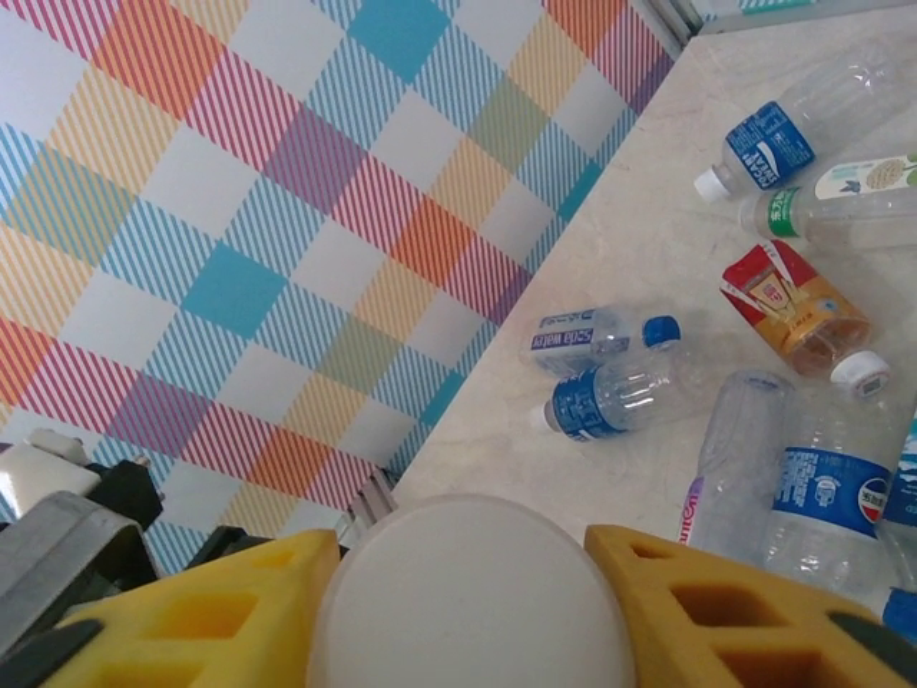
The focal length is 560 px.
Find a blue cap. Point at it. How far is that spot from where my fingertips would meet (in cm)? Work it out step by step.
Where the fingertips would meet: at (460, 558), depth ~ 9.3 cm
Blue cap: at (661, 330), depth ~ 48.9 cm
Ahead = object depth - fingertip depth = 48.9 - 9.3 = 39.6 cm
Right of the fingertips ~ 18.1 cm
Down from the fingertips ~ -4.9 cm
Total distance = sqrt(ahead**2 + right**2 + down**2) = sqrt(39.6**2 + 18.1**2 + (-4.9)**2) = 43.8 cm
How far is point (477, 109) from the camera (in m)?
0.680
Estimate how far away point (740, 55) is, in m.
0.622
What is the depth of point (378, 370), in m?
0.752
